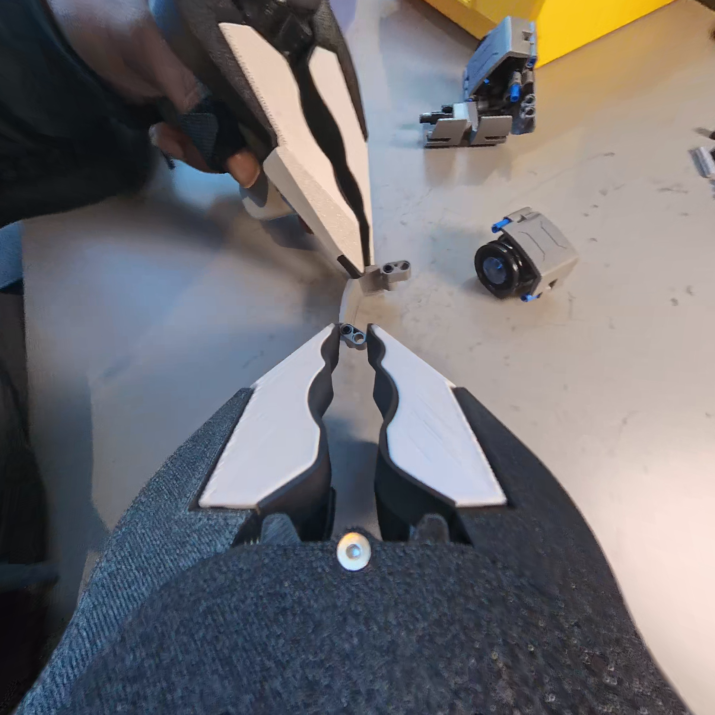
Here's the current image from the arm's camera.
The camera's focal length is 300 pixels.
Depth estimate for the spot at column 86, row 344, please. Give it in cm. 18.6 cm
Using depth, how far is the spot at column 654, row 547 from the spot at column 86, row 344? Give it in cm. 31.5 cm
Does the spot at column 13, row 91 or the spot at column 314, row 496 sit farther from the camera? the spot at column 13, row 91
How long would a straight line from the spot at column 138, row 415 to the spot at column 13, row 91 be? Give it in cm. 20.0 cm
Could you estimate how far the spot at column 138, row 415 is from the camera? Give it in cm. 16.8 cm
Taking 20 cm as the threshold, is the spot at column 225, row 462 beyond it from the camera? no
